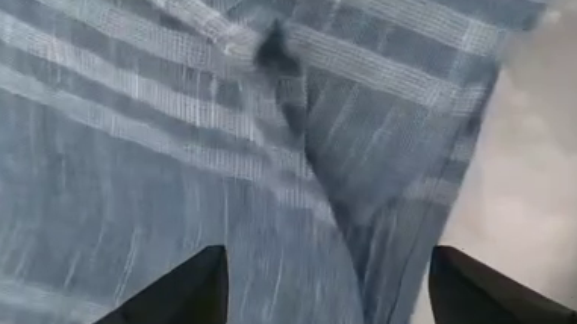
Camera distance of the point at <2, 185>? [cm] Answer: Maybe 17.6 centimeters.
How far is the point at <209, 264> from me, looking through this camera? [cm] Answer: Depth: 9.1 centimeters.
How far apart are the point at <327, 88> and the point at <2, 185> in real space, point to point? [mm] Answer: roughly 122 millimeters
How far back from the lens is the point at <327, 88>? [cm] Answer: Looks like 15.9 centimeters.
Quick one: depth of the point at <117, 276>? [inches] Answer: About 6.8 inches from the camera.
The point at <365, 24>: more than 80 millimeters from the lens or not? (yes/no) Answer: yes
